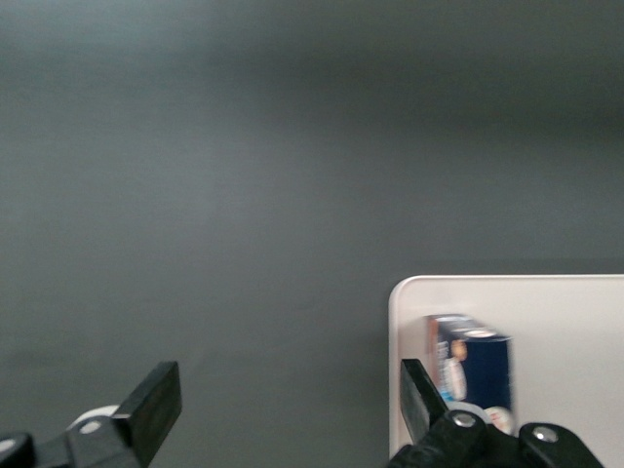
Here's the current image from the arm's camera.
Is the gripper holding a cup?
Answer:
No, there's no cup.
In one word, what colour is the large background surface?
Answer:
Gray
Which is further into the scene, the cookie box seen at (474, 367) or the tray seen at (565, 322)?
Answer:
tray
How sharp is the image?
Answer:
The image is somewhat soft and blurry, especially around the box.
